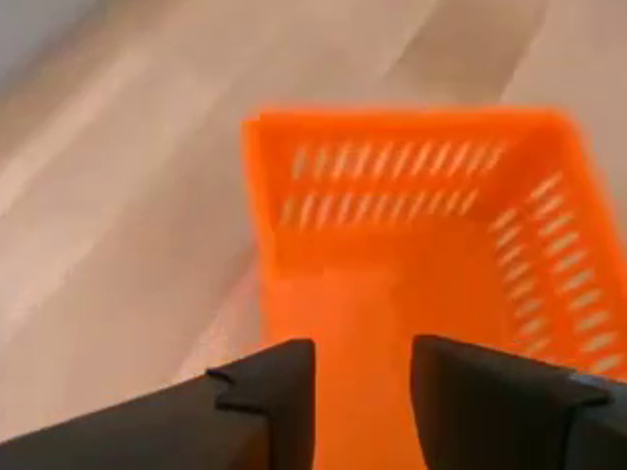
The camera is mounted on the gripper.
Looking through the camera, the spot at pixel (554, 260) is about 217 mm away.
Looking through the camera, the spot at pixel (344, 177) is about 208 mm away.
Looking through the camera, the spot at pixel (510, 92) is about 293 mm away.
Looking through the camera, the spot at pixel (147, 312) is about 204 mm away.
Looking through the camera, the spot at pixel (540, 383) is about 70 mm away.
Looking through the camera, the spot at pixel (70, 359) is about 191 mm away.
Going straight from the spot at pixel (70, 359) to the spot at pixel (540, 383) covers 158 mm.
